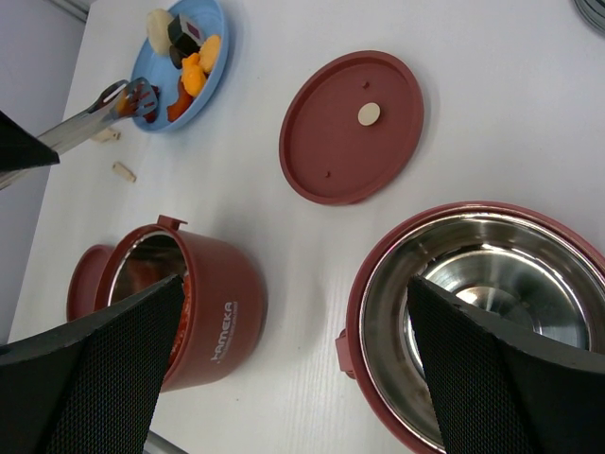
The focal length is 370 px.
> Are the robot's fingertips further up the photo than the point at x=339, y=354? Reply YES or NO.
YES.
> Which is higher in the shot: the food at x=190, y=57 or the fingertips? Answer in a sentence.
The food at x=190, y=57 is higher in the shot.
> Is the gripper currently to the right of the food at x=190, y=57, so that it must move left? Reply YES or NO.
YES
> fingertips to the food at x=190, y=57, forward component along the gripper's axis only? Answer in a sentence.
Measured along the approach axis, the fingertips are short of the food at x=190, y=57 by 15.7 inches.
